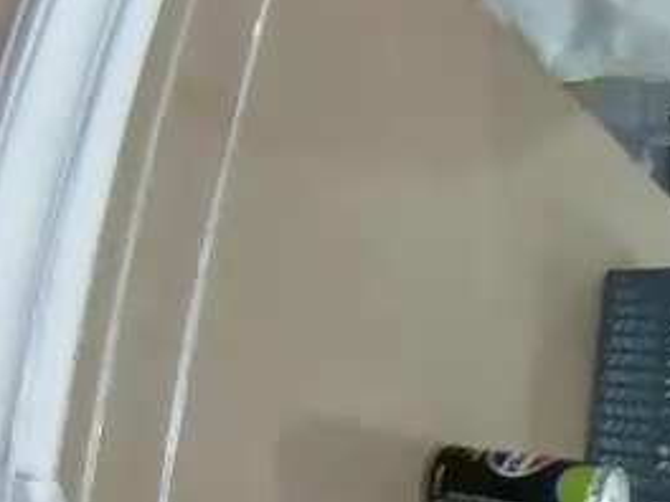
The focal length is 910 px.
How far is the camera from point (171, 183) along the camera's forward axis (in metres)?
0.461

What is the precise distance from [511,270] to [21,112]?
473 millimetres

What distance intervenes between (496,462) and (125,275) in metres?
0.319

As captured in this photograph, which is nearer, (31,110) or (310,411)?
(31,110)

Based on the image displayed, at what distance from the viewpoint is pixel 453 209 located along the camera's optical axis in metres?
0.676

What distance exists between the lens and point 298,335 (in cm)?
53.8

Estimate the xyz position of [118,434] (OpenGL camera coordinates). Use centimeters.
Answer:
(-10.7, -8.6, -43.1)

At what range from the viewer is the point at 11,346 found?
1.239 feet

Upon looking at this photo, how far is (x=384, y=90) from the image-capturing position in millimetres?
608

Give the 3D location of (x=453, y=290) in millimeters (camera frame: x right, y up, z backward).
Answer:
(87, -29, -680)

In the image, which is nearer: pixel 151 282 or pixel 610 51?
pixel 151 282

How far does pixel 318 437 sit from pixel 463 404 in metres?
0.176

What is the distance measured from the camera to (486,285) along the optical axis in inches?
28.27

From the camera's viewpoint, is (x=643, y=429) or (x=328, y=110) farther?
(x=643, y=429)

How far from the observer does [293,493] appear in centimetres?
53.0

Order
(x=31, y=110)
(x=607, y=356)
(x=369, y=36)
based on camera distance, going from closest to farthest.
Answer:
(x=31, y=110) < (x=369, y=36) < (x=607, y=356)

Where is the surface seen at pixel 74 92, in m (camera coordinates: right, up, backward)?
(-0.120, 0.073, -0.407)

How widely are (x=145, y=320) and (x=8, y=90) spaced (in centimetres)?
13.3

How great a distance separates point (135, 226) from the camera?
17.40 inches

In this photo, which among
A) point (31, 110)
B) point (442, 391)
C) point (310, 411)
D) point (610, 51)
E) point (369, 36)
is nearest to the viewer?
point (31, 110)

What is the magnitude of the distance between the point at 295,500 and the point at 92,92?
0.873 feet

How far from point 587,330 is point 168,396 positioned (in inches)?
21.38

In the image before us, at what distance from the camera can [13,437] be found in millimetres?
376
